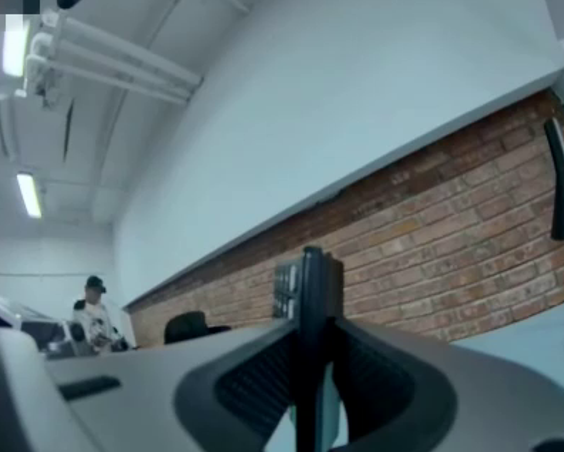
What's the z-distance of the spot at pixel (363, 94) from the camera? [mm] 624 millimeters.
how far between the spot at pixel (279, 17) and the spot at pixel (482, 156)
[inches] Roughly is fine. 51 inches.
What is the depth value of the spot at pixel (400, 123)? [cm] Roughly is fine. 54 centimeters.
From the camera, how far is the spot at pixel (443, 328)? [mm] 547 millimeters.
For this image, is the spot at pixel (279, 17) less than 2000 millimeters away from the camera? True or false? True.
